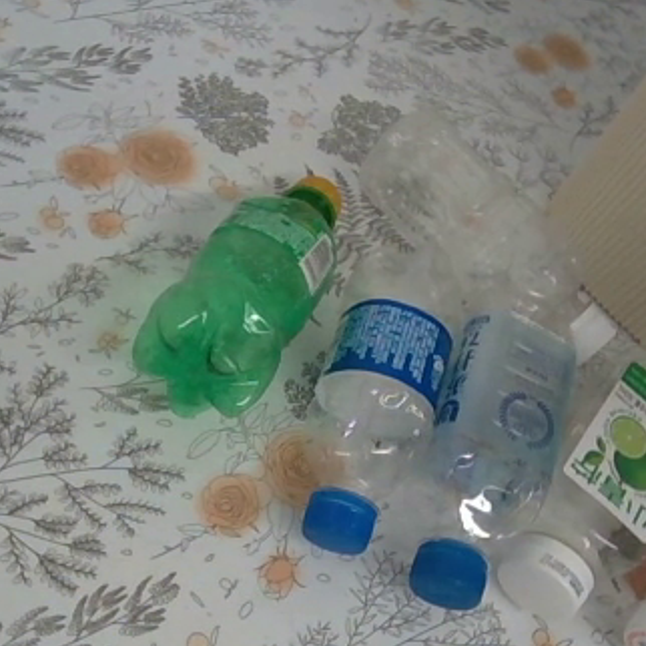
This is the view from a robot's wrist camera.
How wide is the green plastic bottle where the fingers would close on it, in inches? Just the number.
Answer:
2.2
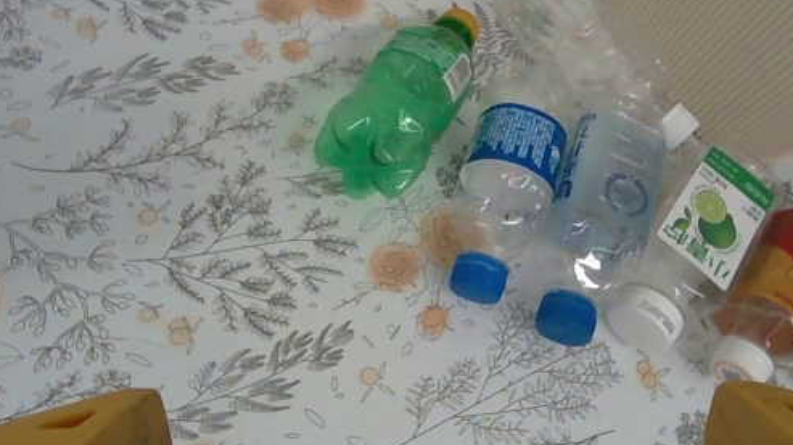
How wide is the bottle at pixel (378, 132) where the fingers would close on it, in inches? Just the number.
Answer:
2.3
